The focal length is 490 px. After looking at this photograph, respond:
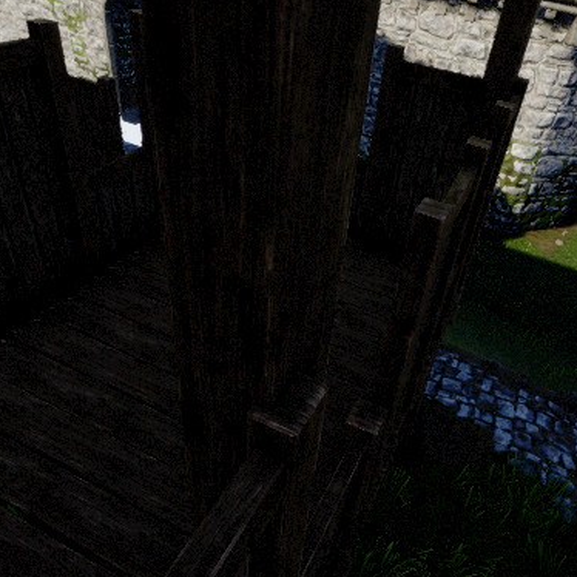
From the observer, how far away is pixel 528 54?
15.0 meters

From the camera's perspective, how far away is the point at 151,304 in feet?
15.6

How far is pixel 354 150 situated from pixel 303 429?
607mm

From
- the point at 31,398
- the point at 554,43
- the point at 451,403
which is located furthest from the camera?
the point at 554,43

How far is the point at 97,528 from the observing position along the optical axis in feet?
10.4

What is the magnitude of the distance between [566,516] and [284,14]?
7.53 meters

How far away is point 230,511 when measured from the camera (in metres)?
1.05

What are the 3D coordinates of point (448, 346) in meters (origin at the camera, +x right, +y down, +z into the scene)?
(3.22, 1.14, 9.48)

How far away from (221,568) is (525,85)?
13.8 feet

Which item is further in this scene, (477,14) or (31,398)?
(477,14)

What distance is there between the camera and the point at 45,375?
4084mm

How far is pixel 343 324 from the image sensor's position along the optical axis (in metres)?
4.67

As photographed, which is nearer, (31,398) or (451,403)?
(31,398)

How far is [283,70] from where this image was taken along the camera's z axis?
671 millimetres

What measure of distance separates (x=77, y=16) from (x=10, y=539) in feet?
86.2

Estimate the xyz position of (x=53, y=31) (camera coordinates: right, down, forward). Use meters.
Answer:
(-1.65, -1.86, 3.77)

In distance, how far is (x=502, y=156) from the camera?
424cm

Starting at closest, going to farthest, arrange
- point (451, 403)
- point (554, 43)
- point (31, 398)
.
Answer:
point (31, 398), point (451, 403), point (554, 43)

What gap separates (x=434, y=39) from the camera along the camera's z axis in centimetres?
1636

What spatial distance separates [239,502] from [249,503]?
2 cm

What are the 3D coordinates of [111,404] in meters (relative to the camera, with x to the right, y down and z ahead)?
(-1.23, 0.83, 3.88)

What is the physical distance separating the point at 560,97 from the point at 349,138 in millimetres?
18178
